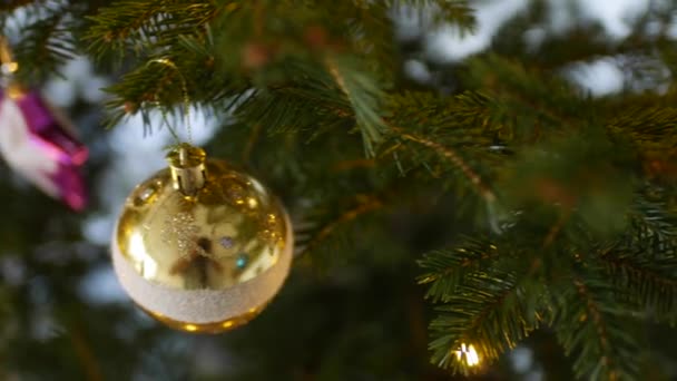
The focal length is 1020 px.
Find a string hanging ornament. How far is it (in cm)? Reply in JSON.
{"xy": [200, 242], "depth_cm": 33.7}
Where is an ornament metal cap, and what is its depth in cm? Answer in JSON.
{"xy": [187, 168], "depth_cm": 34.6}
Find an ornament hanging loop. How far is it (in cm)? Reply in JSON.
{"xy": [184, 94], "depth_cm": 34.3}
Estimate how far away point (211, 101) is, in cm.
35.3
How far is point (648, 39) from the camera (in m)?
0.46
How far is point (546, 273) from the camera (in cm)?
29.6
